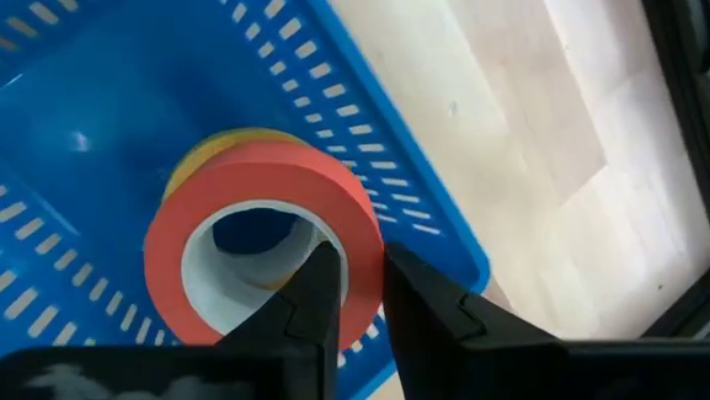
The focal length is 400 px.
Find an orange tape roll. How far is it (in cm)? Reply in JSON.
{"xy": [278, 176], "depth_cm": 9.7}
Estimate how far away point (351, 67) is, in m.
0.140
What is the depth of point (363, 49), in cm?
16.0
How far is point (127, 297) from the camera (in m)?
0.148
